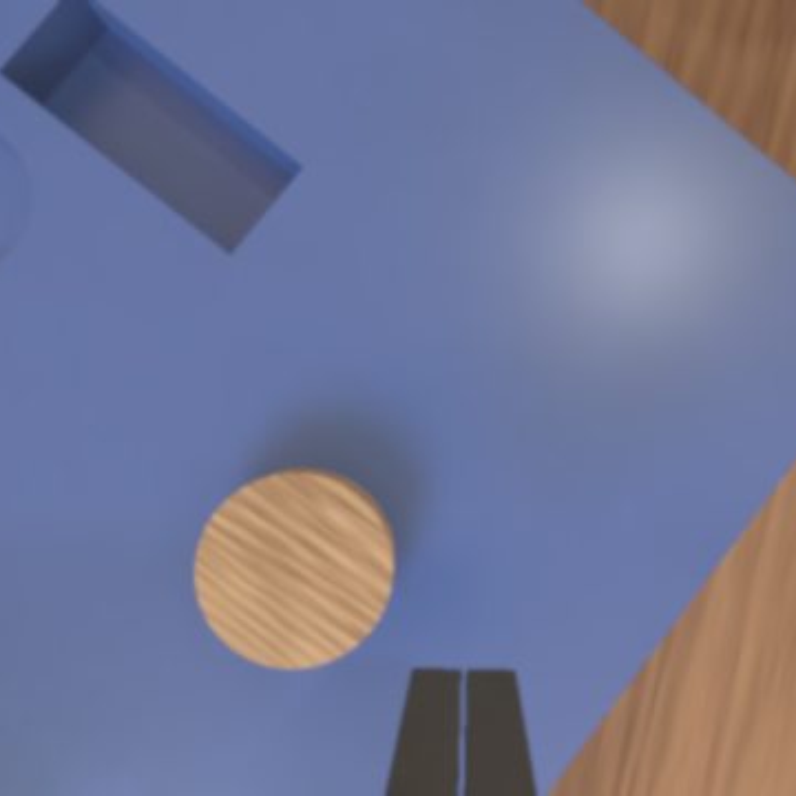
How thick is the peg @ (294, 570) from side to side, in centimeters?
3.5
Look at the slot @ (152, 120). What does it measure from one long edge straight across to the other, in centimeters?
2.3
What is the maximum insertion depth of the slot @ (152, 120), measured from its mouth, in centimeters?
1.8
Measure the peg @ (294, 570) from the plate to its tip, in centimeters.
1.3
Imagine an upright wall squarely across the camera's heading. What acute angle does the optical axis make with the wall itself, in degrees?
1
